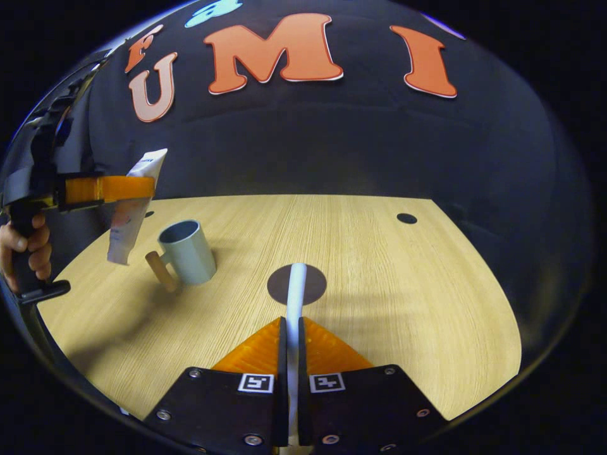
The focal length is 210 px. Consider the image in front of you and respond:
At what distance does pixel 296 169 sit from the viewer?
1.833 feet

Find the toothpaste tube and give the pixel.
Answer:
(132,212)

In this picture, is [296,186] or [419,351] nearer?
[419,351]

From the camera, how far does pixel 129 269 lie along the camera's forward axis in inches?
12.51

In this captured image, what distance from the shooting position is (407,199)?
560mm

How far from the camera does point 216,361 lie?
17.5 centimetres

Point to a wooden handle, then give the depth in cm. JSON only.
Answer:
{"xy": [159, 270], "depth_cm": 22.1}

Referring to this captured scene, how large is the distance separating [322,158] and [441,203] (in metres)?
0.41

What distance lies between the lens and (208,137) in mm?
519

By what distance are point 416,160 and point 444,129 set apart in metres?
0.14

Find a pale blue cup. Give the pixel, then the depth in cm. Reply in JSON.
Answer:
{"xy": [187, 251], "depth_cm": 25.8}

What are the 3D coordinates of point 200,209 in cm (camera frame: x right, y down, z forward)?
(-31.7, -6.6, 56.9)

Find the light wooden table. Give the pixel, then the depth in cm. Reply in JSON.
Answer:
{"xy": [388, 284], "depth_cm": 28.3}

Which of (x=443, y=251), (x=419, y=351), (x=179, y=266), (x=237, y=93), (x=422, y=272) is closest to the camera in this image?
(x=419, y=351)

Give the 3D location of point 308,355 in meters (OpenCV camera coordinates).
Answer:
(0.004, 0.075, 0.086)

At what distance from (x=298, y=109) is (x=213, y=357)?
0.59m

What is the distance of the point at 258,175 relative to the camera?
0.59 meters

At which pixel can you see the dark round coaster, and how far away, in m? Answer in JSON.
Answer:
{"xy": [277, 285], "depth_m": 0.293}

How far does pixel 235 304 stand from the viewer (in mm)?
260

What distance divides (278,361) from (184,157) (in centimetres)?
72.7

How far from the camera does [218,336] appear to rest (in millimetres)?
210

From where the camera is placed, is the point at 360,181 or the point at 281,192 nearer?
the point at 360,181
